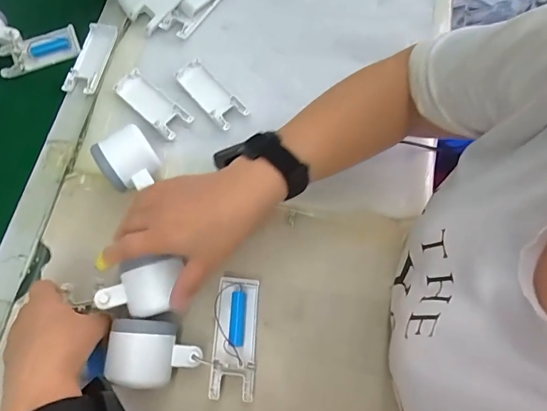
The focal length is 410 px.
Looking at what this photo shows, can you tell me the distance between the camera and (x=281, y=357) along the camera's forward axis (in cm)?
40.6

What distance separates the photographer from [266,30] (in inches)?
20.42

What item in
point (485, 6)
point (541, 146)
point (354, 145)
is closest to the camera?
point (541, 146)

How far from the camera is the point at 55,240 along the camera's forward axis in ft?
1.43

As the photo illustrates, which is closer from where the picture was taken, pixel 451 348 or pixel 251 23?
pixel 451 348

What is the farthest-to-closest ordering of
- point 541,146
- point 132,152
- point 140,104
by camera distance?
1. point 140,104
2. point 132,152
3. point 541,146

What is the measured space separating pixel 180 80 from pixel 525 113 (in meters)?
0.36

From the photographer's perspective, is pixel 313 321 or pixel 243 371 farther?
pixel 313 321

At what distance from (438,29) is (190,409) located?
51.9 cm

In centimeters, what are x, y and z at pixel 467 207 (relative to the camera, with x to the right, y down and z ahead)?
(14.0, 0.0, 30.8)

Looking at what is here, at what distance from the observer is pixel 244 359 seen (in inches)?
15.11

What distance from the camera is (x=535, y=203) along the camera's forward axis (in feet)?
0.83

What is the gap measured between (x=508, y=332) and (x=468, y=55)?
19.8 cm

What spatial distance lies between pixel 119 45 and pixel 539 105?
1.527 ft

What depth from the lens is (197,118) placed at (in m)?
0.47

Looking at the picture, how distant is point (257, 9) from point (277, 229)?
0.962 ft

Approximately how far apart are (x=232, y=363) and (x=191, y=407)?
5.9 centimetres

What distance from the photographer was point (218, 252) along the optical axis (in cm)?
35.3

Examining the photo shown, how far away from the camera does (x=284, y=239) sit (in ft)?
1.44

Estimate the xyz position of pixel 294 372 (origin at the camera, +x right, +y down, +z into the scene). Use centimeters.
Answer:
(1.9, 15.6, 40.3)

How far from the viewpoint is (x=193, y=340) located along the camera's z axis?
40.6cm

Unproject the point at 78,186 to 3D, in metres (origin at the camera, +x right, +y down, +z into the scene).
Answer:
(-0.223, -0.022, 0.455)

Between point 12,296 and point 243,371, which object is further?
point 12,296
